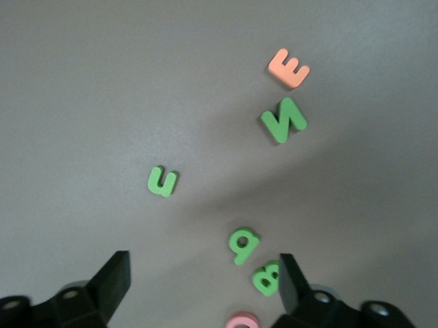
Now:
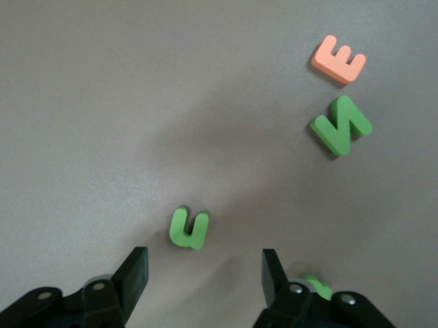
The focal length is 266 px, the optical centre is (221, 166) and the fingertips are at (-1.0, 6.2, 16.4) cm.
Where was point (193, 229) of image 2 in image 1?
[164, 183]
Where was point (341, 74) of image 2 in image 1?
[288, 81]
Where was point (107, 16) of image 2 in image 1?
[117, 18]
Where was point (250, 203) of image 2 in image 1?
[208, 170]
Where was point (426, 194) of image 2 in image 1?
[342, 180]
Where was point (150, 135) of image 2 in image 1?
[142, 112]
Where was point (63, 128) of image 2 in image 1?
[82, 100]
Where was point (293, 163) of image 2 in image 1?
[243, 144]
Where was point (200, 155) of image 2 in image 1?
[176, 130]
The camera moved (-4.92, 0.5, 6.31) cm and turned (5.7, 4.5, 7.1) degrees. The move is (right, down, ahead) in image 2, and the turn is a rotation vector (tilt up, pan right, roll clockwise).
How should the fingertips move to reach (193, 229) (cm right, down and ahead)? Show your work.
Same point in image 1: (164, 183)
Lens distortion: small
With the camera's turn undone = (164, 183) rotated by (-5.7, -4.5, -7.1) degrees = (145, 219)
Disparity in x = 145 - 193 = -48 px
Pixels from centre = 145 - 221 = -76 px
Depth = (focal length * move right - pixels from centre * move ahead) / disparity = (266 * (-4.92) - (-76) * 6.31) / (-48) = (-1308.72 - (-479.56)) / (-48) = -829.16 / (-48) = 17.3 cm
Right of the camera = (x - centre x) * depth / focal length = (193 - 221) * 17.3 / 266 = -1.8 cm
Down from the camera = (y - centre y) * depth / focal length = (229 - 166) * 17.3 / 266 = 4.1 cm
Offset = (right, down, depth) - fingertips = (-1.8, 4.1, 17.3) - (-1.0, 6.2, 16.4) = (-0.8, -2.1, 0.9) cm
If I closed now, would that point be between the fingertips? no
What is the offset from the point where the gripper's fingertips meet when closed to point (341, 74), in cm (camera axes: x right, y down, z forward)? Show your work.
Same point in image 1: (288, 81)
Lens distortion: small
With the camera's turn undone = (288, 81) rotated by (-5.7, -4.5, -7.1) degrees = (256, 104)
Disparity in x = 256 - 341 = -85 px
Pixels from centre = 256 - 221 = 35 px
Depth = (focal length * move right - pixels from centre * move ahead) / disparity = (266 * (-4.92) - 35 * 6.31) / (-85) = (-1308.72 - 220.85) / (-85) = -1529.57 / (-85) = 18.0 cm
Right of the camera = (x - centre x) * depth / focal length = (341 - 221) * 18.0 / 266 = 8.1 cm
Down from the camera = (y - centre y) * depth / focal length = (74 - 166) * 18.0 / 266 = -6.2 cm
Offset = (right, down, depth) - fingertips = (8.1, -6.2, 18.0) - (-1.0, 6.2, 16.4) = (9.1, -12.4, 1.6) cm
If I closed now, would that point be between the fingertips? no
